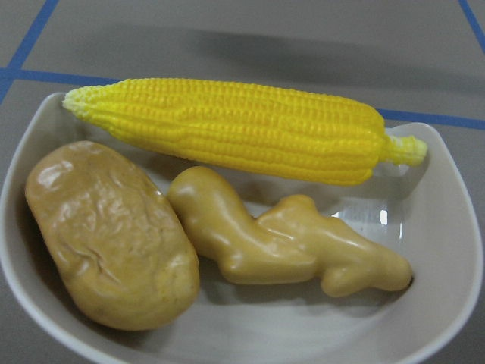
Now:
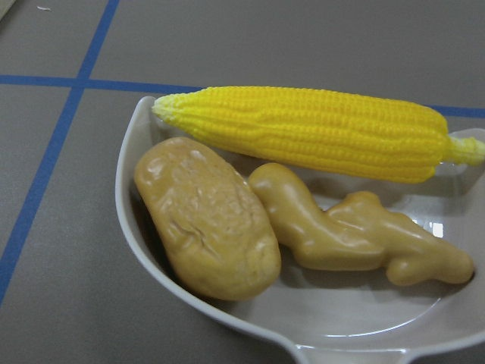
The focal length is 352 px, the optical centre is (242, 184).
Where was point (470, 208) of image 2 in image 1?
[410, 213]
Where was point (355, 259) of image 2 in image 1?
[285, 271]
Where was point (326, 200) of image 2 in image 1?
[263, 205]
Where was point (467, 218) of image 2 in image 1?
[408, 222]
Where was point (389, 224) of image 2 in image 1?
[322, 231]
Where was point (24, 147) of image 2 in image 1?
out of view
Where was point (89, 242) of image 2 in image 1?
out of view
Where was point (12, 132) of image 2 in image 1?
out of view
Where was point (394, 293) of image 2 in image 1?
[330, 305]
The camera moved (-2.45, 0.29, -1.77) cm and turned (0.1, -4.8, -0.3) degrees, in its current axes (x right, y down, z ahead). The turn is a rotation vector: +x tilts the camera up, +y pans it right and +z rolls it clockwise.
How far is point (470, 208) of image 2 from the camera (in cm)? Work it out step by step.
Match in image 1: (410, 213)
Lens distortion: small
Without the rotation = (410, 213) rotated by (-0.1, 4.8, 0.3) degrees = (448, 216)
Disparity in x = 448 - 470 = -22 px
Pixels from centre = 448 - 242 = 206 px
Depth = (focal length · move right - pixels from centre · move ahead) / disparity = (352 · (-2.45) - 206 · (-1.77)) / (-22) = (-862.4 - (-364.62)) / (-22) = -497.78 / (-22) = 22.6 cm
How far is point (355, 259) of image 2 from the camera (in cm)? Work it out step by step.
Match in image 1: (285, 271)
Lens distortion: small
Without the rotation = (285, 271) rotated by (-0.1, 4.8, 0.3) degrees = (315, 273)
Disparity in x = 315 - 355 = -40 px
Pixels from centre = 315 - 242 = 73 px
Depth = (focal length · move right - pixels from centre · move ahead) / disparity = (352 · (-2.45) - 73 · (-1.77)) / (-40) = (-862.4 - (-129.21)) / (-40) = -733.19 / (-40) = 18.3 cm
